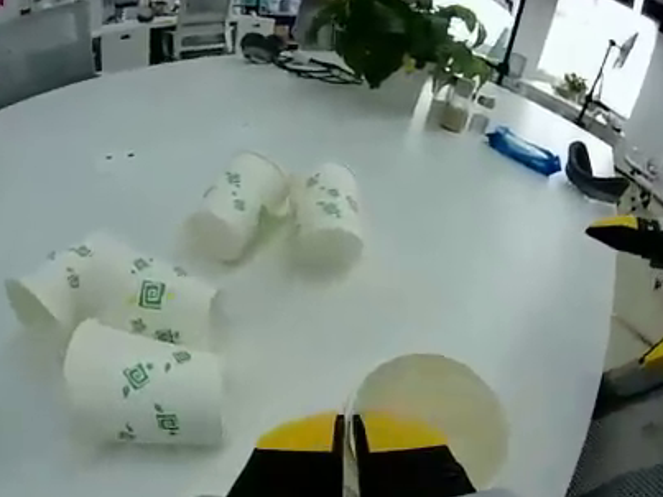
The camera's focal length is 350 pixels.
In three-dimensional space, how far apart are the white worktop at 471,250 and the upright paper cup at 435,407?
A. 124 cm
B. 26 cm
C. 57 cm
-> B
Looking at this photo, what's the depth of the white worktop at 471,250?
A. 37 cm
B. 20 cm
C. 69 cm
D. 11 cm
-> A
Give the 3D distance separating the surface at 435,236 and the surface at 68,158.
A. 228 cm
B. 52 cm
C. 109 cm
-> B
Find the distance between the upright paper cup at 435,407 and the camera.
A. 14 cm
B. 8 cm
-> A
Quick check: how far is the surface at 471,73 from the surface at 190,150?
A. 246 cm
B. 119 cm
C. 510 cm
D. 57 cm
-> D
